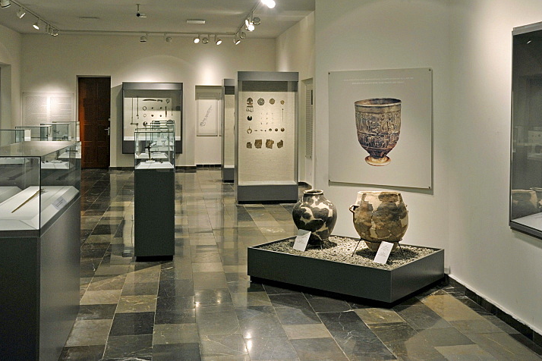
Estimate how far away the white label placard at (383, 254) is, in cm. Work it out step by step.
Endpoints: (388, 241), (379, 263)
Actual size ≈ 21.3 cm
Apparent size = √((388 − 379)² + (263 − 241)²) = 24 px
Focal length ≈ 610 px
Depth = focal length × actual size ÷ apparent size = 610 × 21.3 ÷ 24 = 541.4 cm
